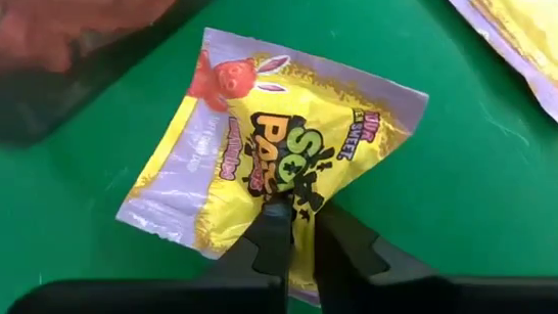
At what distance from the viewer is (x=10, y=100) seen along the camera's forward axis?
4.49 inches

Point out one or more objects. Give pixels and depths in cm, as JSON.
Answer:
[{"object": "yellow Sour Patch packet", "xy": [257, 148], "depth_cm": 10.5}]

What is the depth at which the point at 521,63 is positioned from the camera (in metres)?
0.11

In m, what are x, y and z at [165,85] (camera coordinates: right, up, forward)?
(-0.043, 0.027, 0.124)

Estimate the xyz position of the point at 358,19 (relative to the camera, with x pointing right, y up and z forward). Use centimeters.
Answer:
(2.9, 5.1, 12.3)

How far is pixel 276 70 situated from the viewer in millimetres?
115

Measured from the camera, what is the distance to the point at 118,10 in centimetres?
10.8

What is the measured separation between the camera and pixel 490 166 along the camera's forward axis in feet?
0.36

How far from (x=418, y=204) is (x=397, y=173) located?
0.039ft

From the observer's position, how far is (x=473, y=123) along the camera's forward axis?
4.44 inches

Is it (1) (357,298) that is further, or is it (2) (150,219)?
(2) (150,219)

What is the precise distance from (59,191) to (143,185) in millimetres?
36

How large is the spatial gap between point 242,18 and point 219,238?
8.2cm

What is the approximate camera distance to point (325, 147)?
102 millimetres

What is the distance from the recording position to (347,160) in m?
0.10

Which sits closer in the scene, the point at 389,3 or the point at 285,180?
the point at 285,180

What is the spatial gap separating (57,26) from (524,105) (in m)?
0.16

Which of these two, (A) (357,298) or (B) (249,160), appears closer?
(A) (357,298)
